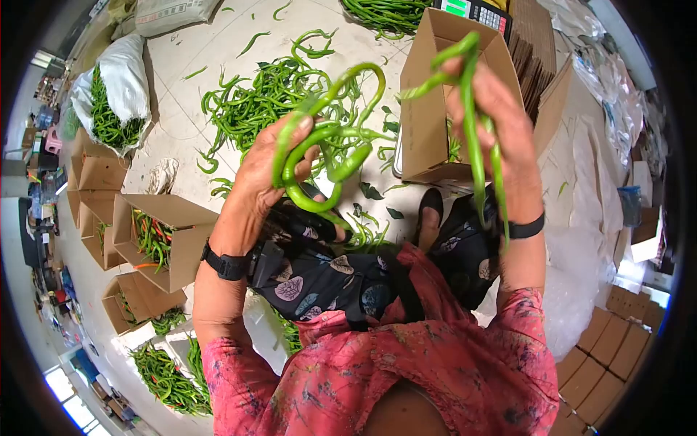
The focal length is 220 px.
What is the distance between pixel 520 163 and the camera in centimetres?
16.1

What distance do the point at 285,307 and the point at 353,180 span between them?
463mm

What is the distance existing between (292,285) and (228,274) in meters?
0.140

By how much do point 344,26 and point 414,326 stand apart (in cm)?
103.4

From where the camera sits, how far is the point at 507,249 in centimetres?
23.9

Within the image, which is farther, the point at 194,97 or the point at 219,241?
the point at 194,97

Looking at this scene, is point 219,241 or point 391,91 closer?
point 219,241

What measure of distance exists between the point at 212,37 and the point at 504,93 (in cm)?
128.5

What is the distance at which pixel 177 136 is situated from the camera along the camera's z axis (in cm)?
78.4

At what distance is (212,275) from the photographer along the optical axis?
24.5 cm

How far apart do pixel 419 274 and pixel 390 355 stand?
238 millimetres

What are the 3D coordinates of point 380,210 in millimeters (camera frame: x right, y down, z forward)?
(131, 17, 737)

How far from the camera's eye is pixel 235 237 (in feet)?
0.813

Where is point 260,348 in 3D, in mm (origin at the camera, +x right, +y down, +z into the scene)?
(-244, 433, 547)

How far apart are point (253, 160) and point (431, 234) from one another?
1.838 ft

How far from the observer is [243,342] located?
0.256m

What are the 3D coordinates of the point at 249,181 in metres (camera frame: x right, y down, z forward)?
(-0.100, -0.027, 0.232)

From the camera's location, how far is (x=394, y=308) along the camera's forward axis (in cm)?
34.6

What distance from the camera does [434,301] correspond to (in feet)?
1.176

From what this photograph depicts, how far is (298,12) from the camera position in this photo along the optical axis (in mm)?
728
